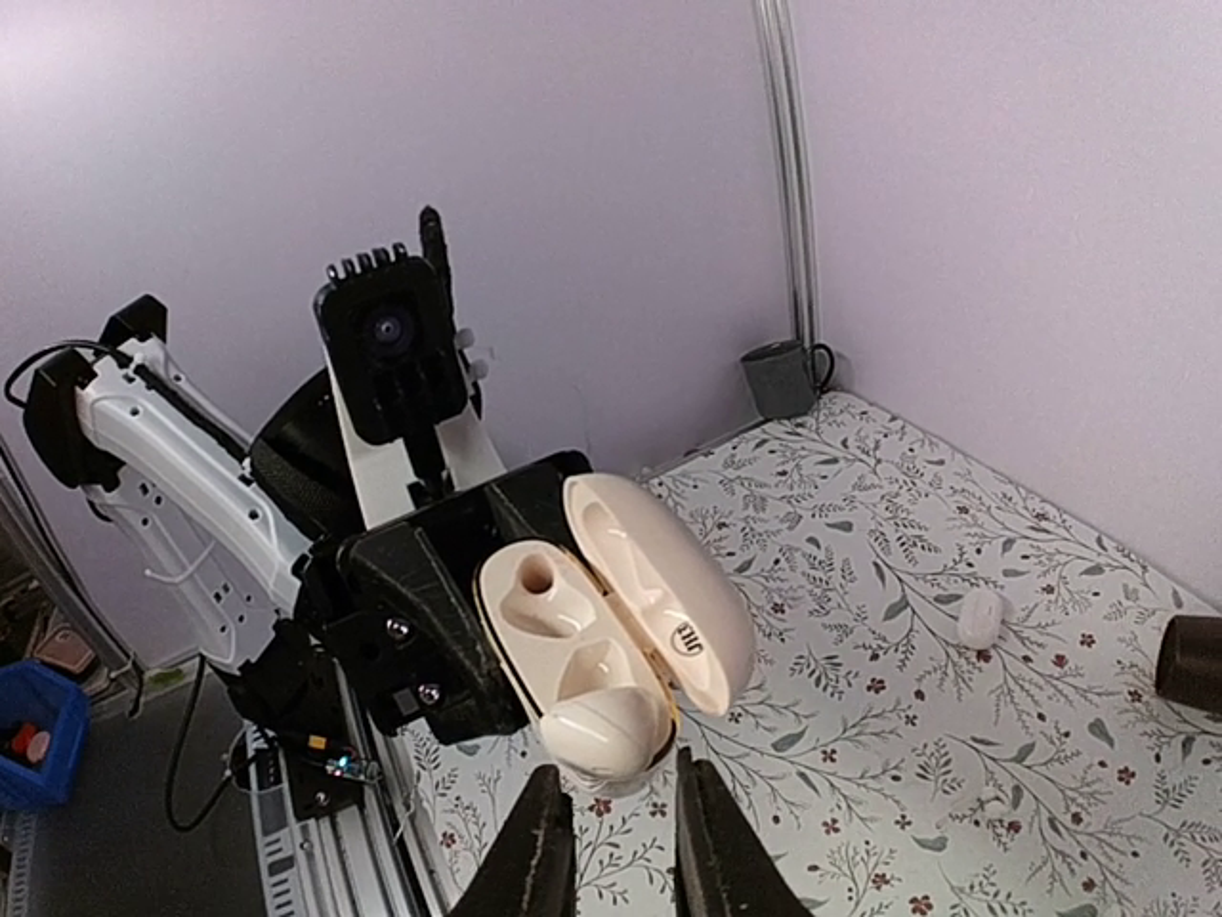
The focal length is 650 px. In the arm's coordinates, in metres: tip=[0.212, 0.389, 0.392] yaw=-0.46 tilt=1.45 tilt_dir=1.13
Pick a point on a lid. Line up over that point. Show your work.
Lid: pixel (673, 587)
Spot straight below the gripper: (622, 788)
Error right in the picture ~ 0.012 m
Error up in the picture ~ 0.025 m
Picture right, in the arm's axes = (cos(yaw), sin(yaw)) = (cos(-0.46), sin(-0.46)) = (0.896, -0.444)
Picture up, in the arm's axes = (-sin(yaw), cos(yaw)) = (0.444, 0.896)
Move = error right * picture right + error up * picture up = 0.012 * (0.896, -0.444) + 0.025 * (0.444, 0.896) = (0.022, 0.017) m
Target = tip + move = (0.212, 0.389) + (0.022, 0.017) = (0.234, 0.406) m
Distance to move = sqrt(0.022**2 + 0.017**2) = 0.028 m
Already lined up (within 0.02 m)? 0.028 >= 0.02, so no
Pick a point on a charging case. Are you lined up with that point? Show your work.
Charging case: pixel (596, 635)
Spot straight below the gripper: (622, 788)
Error right in the picture ~ -0.004 m
Error up in the picture ~ 0.028 m
Picture right, in the arm's axes = (cos(yaw), sin(yaw)) = (cos(-0.46), sin(-0.46)) = (0.896, -0.444)
Picture up, in the arm's axes = (-sin(yaw), cos(yaw)) = (0.444, 0.896)
Move = error right * picture right + error up * picture up = -0.004 * (0.896, -0.444) + 0.028 * (0.444, 0.896) = (0.009, 0.027) m
Target = tip + move = (0.212, 0.389) + (0.009, 0.027) = (0.221, 0.416) m
Distance to move = sqrt(0.009**2 + 0.027**2) = 0.028 m
Lined up (within 0.02 m)? 0.028 >= 0.02, so no
